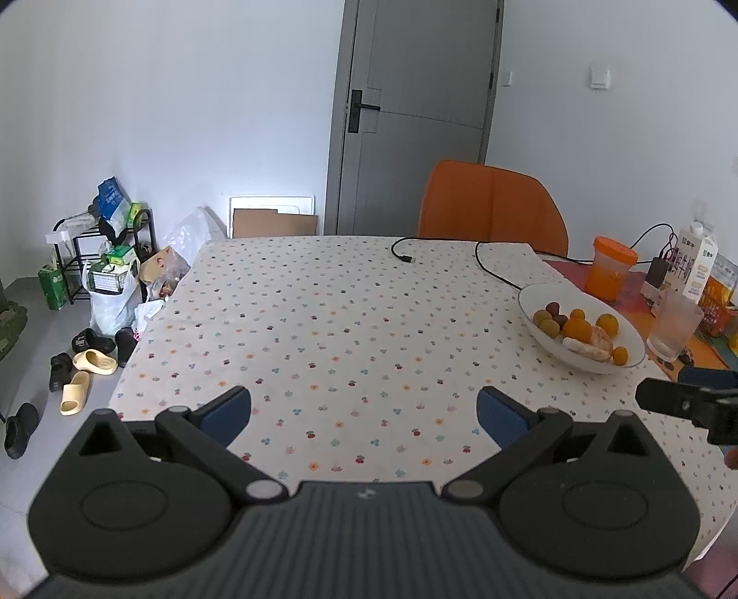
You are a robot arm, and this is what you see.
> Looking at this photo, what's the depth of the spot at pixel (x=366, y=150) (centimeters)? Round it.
166 cm
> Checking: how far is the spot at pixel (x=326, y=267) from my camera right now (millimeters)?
536 mm
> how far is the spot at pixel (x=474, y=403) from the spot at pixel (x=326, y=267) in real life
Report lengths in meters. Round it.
0.32 m
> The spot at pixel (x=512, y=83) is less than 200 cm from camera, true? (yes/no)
yes
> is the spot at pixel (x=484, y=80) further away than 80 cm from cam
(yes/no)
yes
